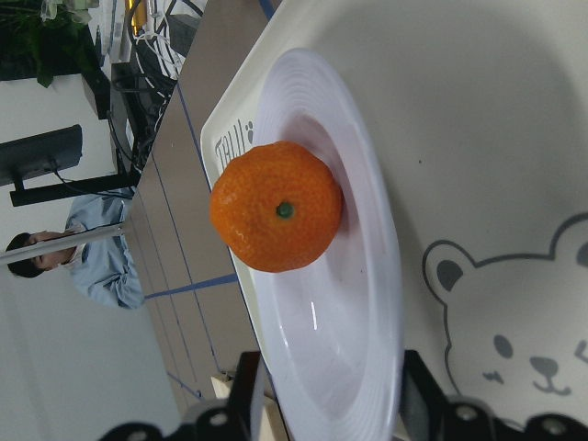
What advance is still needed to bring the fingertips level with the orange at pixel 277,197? 5.6 cm more.
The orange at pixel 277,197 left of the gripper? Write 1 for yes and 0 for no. 1
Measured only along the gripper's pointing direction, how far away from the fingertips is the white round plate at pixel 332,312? 11.9 cm forward.
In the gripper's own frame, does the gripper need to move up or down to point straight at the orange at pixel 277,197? You'd move up.
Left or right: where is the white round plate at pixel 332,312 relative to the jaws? Right, I think.
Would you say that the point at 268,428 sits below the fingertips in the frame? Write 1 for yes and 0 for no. 1.
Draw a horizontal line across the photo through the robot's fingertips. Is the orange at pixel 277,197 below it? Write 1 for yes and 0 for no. 0.
